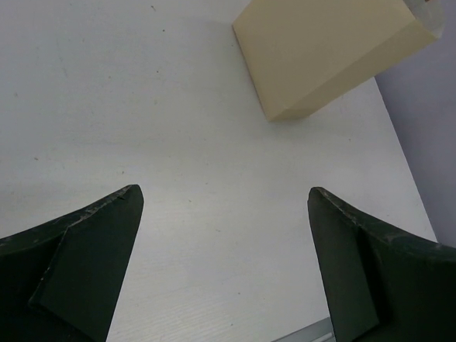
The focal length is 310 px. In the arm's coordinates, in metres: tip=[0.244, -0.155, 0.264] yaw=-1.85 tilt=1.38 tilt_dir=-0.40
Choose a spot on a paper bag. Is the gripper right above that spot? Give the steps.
Paper bag: at (319, 31)
Spot straight below the gripper: (113, 257)
Gap right in the image ≈ 0.189 m
Gap up in the image ≈ 0.303 m
Image right, in the arm's axes = (cos(yaw), sin(yaw)) = (cos(-1.85), sin(-1.85)) = (-0.276, -0.961)
Image up, in the arm's axes = (-sin(yaw), cos(yaw)) = (0.961, -0.276)
Move = gap right * image right + gap up * image up = 0.189 * (-0.276, -0.961) + 0.303 * (0.961, -0.276) = (0.239, -0.265) m
Goal = tip + move = (0.244, -0.155) + (0.239, -0.265) = (0.483, -0.420) m
Distance to move = sqrt(0.239^2 + (-0.265)^2) = 0.357 m
Lined up (within 0.02 m)? 0.357 >= 0.02, so no
